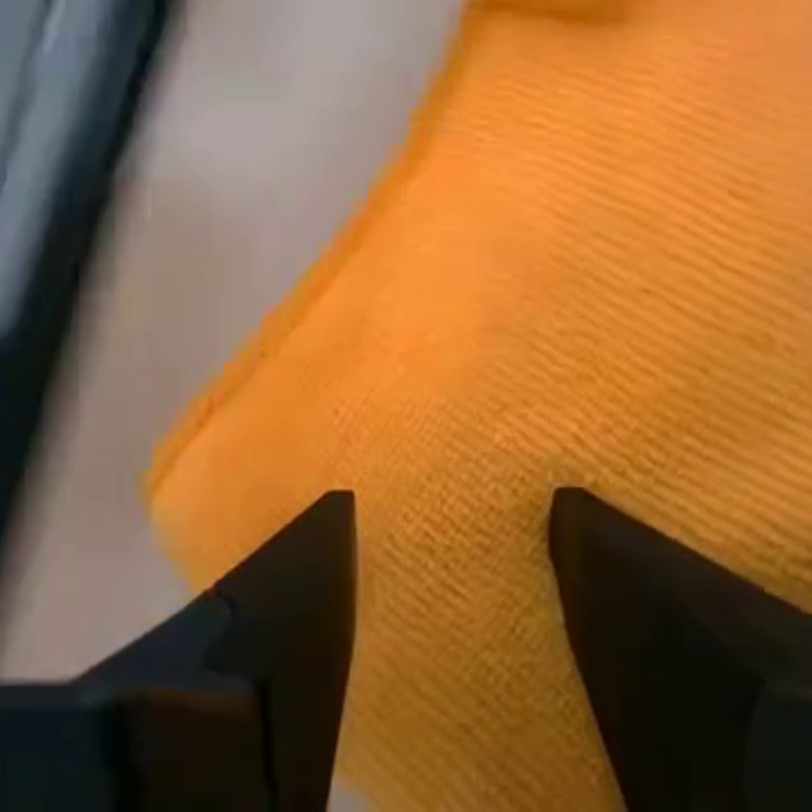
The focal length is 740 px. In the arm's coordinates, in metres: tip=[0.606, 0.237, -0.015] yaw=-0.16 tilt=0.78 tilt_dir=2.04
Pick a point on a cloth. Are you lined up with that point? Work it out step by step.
Cloth: pixel (716, 285)
Where the gripper would land if lowered straight down: (476, 531)
Gap right in the image ≈ 0.036 m
Gap up in the image ≈ 0.032 m
Image right, in the arm's axes = (cos(yaw), sin(yaw)) = (cos(-0.16), sin(-0.16)) = (0.987, -0.159)
Image up, in the arm's axes = (-sin(yaw), cos(yaw)) = (0.159, 0.987)
Move = gap right × image right + gap up × image up = 0.036 × (0.987, -0.159) + 0.032 × (0.159, 0.987) = (0.041, 0.026) m
New position = tip + move = (0.606, 0.237) + (0.041, 0.026) = (0.647, 0.263) m
Distance to move = √(0.041² + 0.026²) = 0.049 m
Lined up (within 0.02 m)? 0.049 ≥ 0.02, so no
